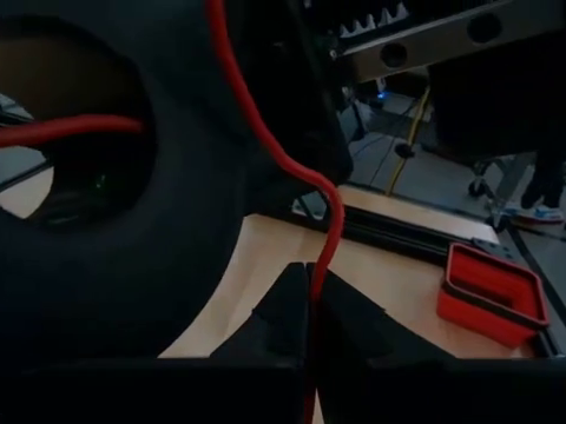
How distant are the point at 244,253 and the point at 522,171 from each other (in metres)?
2.347

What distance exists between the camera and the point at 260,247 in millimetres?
515

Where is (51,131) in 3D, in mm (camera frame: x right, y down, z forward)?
(-39, -13, 62)

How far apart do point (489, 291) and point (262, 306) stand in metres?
0.517

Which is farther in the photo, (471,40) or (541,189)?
(541,189)

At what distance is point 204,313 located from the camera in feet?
1.311

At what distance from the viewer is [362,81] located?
10.5 centimetres

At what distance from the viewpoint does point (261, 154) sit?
9.8 cm

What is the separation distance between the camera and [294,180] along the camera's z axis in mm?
106

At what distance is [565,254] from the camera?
7.414 ft

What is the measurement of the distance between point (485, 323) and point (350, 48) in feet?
1.437

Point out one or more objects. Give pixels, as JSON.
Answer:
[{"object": "red bin", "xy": [493, 292]}]

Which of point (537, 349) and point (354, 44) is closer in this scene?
point (354, 44)

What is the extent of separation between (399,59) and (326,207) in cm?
49.6

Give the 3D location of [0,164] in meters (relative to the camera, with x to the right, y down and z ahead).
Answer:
(-0.436, -0.074, 0.569)

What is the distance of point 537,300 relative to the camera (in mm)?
461

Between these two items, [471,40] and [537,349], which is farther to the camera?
[537,349]

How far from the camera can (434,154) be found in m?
3.228
